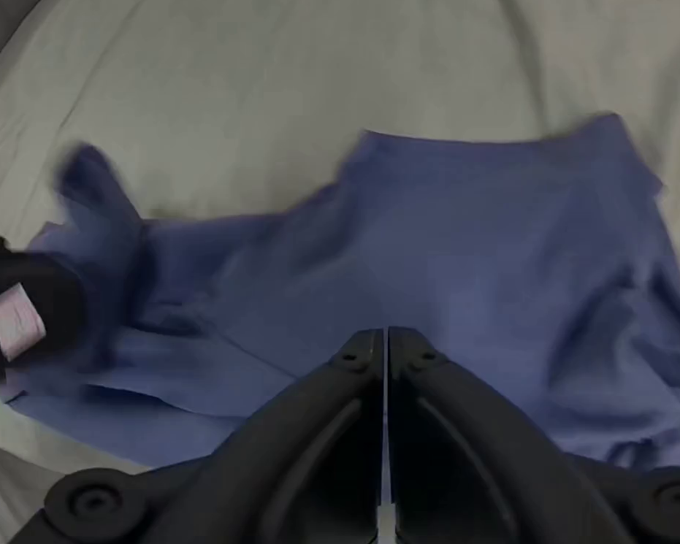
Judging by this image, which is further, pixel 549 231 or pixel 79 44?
pixel 79 44

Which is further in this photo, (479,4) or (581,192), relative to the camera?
(479,4)

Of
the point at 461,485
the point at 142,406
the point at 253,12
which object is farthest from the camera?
the point at 253,12

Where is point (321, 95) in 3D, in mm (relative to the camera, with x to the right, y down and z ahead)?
(-15, -124, 275)

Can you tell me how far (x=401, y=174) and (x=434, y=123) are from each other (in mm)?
42

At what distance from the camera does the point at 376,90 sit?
0.858 feet

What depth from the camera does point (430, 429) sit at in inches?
3.17

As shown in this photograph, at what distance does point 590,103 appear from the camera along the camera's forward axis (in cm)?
20.6

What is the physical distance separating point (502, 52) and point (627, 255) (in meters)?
0.160

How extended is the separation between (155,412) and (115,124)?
0.885 ft

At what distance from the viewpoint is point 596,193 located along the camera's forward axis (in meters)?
0.191

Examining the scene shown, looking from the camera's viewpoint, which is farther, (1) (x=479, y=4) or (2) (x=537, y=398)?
(1) (x=479, y=4)

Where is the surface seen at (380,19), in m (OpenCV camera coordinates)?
(0.030, -0.198, 0.283)

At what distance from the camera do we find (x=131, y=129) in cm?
33.7

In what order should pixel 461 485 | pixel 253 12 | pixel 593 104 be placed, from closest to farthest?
pixel 461 485
pixel 593 104
pixel 253 12

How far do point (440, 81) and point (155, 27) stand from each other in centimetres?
35.5

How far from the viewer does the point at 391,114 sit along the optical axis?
25.1cm

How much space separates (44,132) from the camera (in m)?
0.398

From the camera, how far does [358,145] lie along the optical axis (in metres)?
0.249

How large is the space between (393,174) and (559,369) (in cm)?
14.0

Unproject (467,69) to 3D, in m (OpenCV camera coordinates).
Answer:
(0.085, -0.133, 0.242)

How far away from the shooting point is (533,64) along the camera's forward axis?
0.227 metres

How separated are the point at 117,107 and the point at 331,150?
0.837 ft
